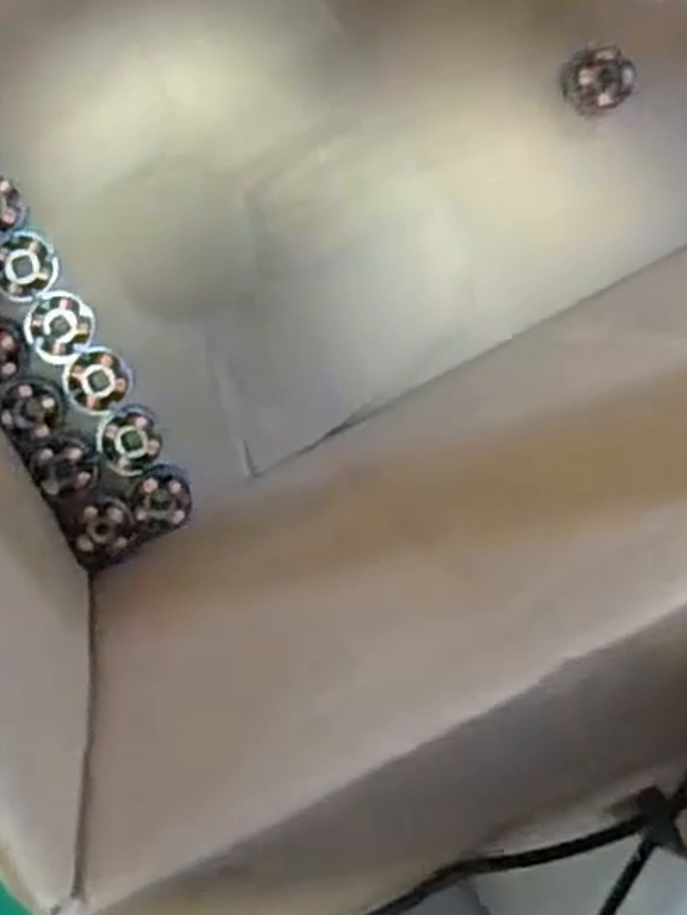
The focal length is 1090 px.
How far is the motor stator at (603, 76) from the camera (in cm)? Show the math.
Edges: (559, 80), (636, 80)
Real span ≈ 3.6 cm
Span in pixels = 636 − 559 = 77 px
Depth = focal length × real span ÷ span in pixels = 1090 × 3.6 ÷ 77 = 51.0 cm
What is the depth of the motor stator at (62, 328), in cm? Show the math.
Edges: (82, 301), (33, 352)
Real span ≈ 3.2 cm
Span in pixels = √((82 − 33)² + (352 − 301)²) = 71 px
Depth = focal length × real span ÷ span in pixels = 1090 × 3.2 ÷ 71 = 49.1 cm
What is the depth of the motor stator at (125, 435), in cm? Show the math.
Edges: (114, 409), (144, 470)
Real span ≈ 3.1 cm
Span in pixels = √((144 − 114)² + (470 − 409)²) = 68 px
Depth = focal length × real span ÷ span in pixels = 1090 × 3.1 ÷ 68 = 49.7 cm
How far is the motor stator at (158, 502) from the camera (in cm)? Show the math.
Edges: (162, 464), (162, 532)
Real span ≈ 3.1 cm
Span in pixels = 532 − 464 = 68 px
Depth = focal length × real span ÷ span in pixels = 1090 × 3.1 ÷ 68 = 49.7 cm
